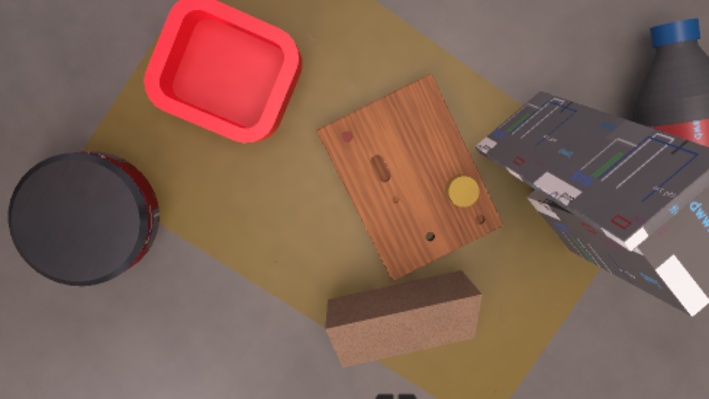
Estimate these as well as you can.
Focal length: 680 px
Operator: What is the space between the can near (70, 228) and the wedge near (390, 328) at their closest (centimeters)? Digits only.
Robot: 12.4
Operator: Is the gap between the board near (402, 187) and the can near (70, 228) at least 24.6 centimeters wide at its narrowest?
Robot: no
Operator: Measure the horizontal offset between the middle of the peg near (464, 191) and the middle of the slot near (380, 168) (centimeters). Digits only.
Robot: 5.7
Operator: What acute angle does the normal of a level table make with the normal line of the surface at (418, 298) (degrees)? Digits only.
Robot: 90
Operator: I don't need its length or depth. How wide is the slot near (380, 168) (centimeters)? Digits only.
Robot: 0.9
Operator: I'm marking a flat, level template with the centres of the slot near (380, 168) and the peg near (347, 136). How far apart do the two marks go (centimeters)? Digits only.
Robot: 3.1
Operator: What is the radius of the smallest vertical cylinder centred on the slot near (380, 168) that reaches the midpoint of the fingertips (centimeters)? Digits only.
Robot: 4.3
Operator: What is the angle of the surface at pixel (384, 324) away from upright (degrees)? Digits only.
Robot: 36
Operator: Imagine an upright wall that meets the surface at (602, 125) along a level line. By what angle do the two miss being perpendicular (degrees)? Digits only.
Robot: 75
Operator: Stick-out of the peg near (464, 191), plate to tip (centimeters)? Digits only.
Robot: 1.6
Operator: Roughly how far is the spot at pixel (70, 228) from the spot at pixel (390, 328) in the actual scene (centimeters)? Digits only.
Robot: 21.0
